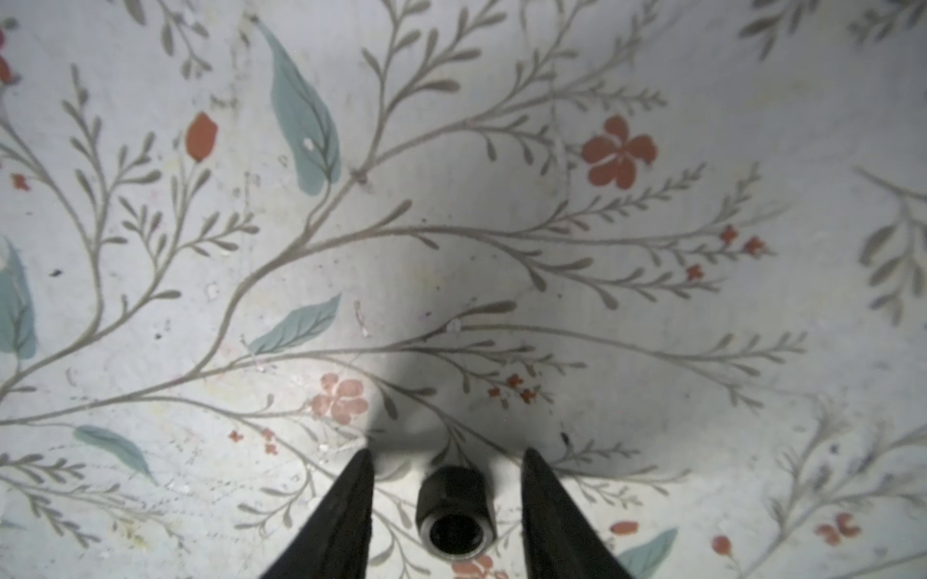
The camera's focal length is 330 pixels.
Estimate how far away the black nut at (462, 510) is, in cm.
9.1
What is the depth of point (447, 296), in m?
0.08
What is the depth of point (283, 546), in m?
0.11
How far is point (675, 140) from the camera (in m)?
0.07
